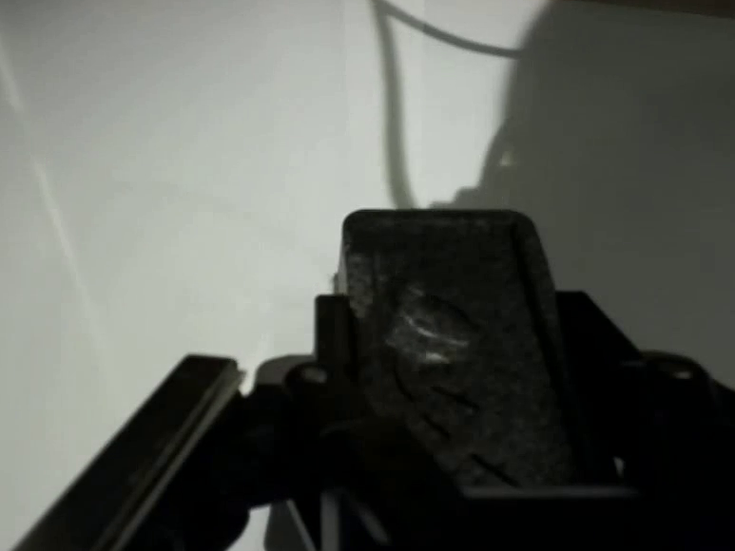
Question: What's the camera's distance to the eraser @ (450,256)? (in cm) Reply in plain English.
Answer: Maybe 16.3 centimetres.

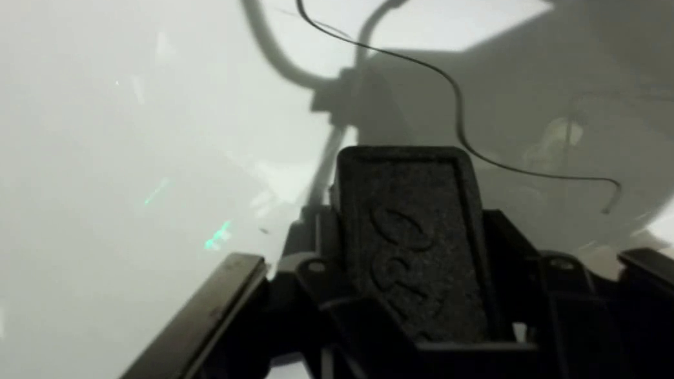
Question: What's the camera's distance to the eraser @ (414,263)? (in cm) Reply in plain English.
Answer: Maybe 14.3 centimetres.

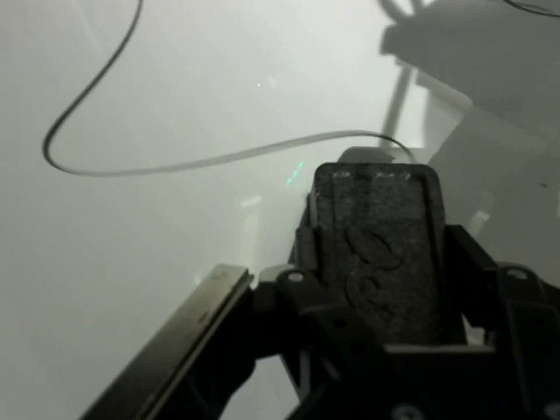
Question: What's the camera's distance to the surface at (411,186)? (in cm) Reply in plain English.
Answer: Maybe 16.7 centimetres.

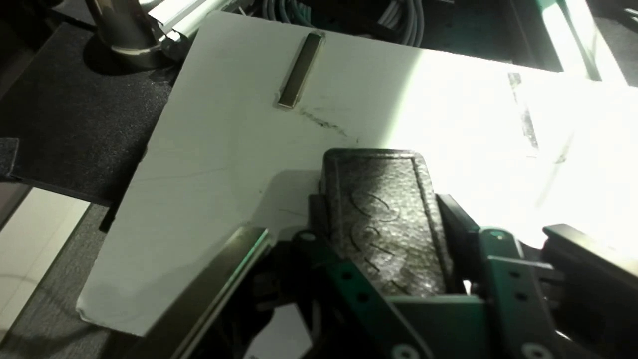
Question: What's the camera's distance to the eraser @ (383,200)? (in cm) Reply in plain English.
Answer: Maybe 15.4 centimetres.

